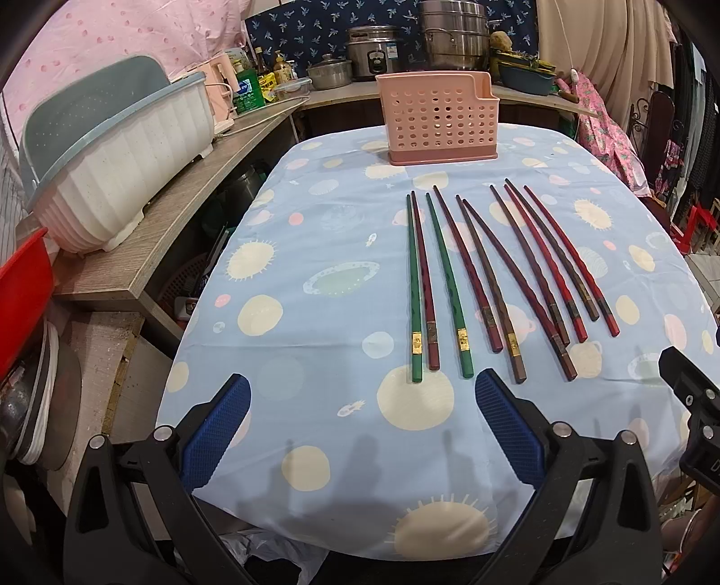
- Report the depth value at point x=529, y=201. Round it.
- 30 cm.
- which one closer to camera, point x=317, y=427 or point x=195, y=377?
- Point x=317, y=427.
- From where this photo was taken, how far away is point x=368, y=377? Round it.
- 20 cm.
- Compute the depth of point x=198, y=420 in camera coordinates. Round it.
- 7 cm.
